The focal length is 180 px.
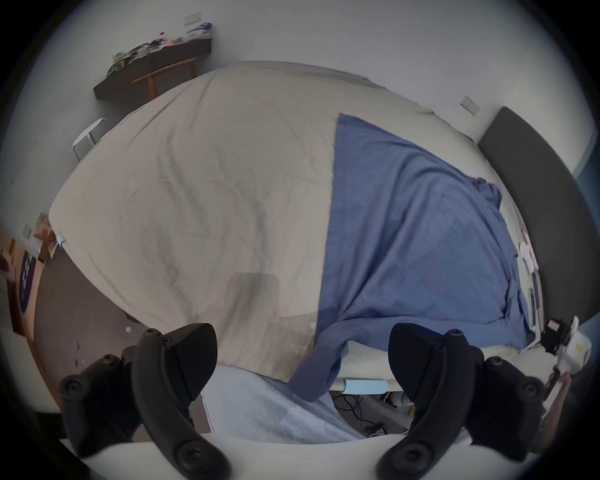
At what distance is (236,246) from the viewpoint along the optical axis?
20.5 cm

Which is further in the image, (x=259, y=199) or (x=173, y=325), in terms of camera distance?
(x=259, y=199)

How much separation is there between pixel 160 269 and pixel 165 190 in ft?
0.438

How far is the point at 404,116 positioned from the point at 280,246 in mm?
784

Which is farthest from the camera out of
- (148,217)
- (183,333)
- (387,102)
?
(387,102)

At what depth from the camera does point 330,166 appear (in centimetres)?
28.4

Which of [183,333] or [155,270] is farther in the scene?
[155,270]

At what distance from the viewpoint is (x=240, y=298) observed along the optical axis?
179mm

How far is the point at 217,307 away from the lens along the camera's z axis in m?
0.177

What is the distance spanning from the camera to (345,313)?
7.40 inches

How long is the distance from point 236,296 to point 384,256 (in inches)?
7.60

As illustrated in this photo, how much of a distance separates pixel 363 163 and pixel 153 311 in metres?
0.417

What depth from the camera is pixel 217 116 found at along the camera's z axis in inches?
13.08

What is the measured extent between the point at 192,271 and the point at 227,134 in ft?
0.897

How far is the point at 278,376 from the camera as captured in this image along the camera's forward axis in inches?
6.29

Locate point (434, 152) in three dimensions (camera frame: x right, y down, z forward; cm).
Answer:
(44.1, -29.1, 42.9)

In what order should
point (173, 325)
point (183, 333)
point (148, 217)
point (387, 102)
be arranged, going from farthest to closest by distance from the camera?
point (387, 102) → point (148, 217) → point (173, 325) → point (183, 333)

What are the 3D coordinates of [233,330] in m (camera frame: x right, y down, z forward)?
(-0.072, 0.098, 0.169)

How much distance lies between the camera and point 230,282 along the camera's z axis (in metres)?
0.187

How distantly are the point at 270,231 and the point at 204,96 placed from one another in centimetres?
57.8

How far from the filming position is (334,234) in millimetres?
227

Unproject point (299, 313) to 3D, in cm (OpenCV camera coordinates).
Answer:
(-0.1, 8.0, 18.4)
